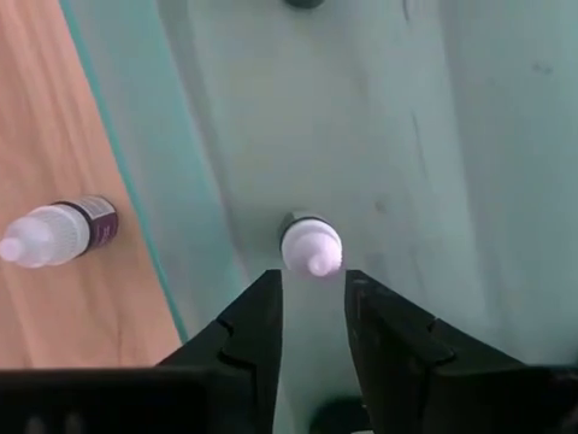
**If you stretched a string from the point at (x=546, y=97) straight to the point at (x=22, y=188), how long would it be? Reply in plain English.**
Best guess: 19.6 cm.

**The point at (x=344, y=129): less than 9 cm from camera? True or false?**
false

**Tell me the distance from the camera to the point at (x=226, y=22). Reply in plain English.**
The depth is 13.7 cm.

